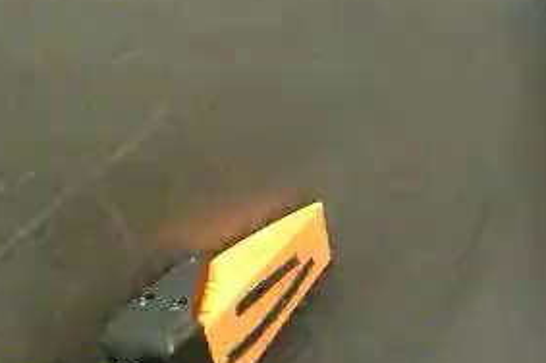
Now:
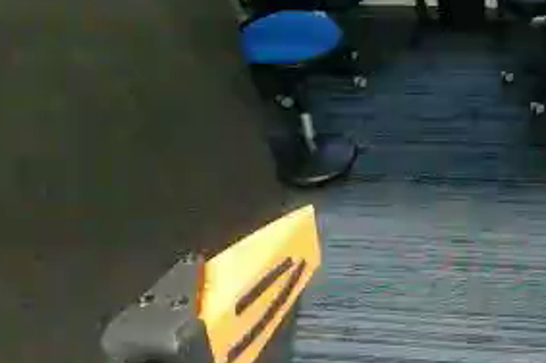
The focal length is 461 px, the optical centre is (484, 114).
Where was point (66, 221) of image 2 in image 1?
out of view
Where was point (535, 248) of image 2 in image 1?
out of view
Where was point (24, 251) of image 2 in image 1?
out of view
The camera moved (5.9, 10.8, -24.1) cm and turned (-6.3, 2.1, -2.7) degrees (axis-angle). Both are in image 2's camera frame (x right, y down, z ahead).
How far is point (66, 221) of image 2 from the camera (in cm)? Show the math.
Same point in image 1: out of view, so can't triangulate
Depth: about 46.7 cm
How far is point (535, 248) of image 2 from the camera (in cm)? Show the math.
Same point in image 1: out of view, so can't triangulate
Depth: about 142.2 cm
